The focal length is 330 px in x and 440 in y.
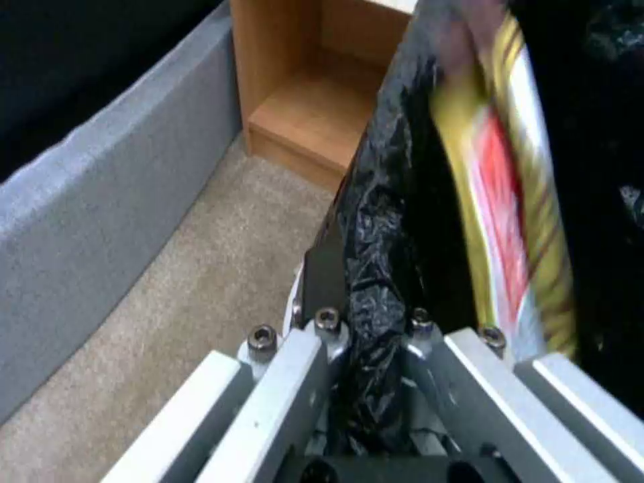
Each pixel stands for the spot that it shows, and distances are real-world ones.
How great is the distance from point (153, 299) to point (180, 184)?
14.5cm

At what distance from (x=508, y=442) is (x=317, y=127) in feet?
1.944

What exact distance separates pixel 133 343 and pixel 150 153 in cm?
20.3

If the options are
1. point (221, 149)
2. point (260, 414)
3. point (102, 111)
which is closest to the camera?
point (260, 414)

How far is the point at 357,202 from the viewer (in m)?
0.117

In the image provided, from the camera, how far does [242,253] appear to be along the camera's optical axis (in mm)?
545

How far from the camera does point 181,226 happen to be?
56.6 cm

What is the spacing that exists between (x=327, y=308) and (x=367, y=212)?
1.24 inches

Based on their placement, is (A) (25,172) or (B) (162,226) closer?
(A) (25,172)

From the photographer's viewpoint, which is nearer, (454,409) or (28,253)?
(454,409)

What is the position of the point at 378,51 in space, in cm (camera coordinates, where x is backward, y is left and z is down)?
(-74.1, -12.9, -32.2)

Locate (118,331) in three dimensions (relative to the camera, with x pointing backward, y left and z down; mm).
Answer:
(-463, 289, 96)

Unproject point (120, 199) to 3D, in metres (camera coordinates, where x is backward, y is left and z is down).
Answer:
(-0.438, 0.271, -0.042)

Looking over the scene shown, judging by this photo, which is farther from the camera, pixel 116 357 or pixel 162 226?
pixel 162 226

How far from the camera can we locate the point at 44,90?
14.28 inches

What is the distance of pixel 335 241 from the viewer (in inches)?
4.61

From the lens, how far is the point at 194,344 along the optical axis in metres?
0.460

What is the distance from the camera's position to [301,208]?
1.977ft

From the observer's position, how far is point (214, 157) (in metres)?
0.618

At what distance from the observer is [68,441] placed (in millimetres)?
390

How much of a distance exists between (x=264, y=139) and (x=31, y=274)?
0.393m

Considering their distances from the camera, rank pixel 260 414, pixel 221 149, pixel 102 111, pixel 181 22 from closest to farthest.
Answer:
pixel 260 414, pixel 102 111, pixel 181 22, pixel 221 149

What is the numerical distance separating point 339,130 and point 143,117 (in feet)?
1.090
